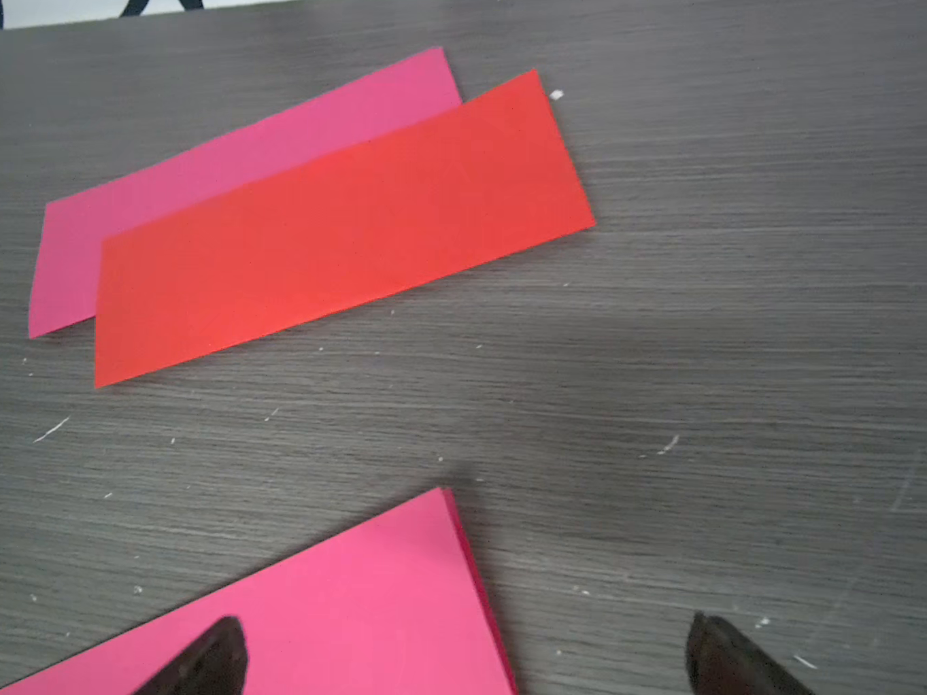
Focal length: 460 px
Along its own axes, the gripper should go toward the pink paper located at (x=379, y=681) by 1.8 inches left and 4.3 inches down.
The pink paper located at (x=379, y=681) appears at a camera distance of 7.8 inches.
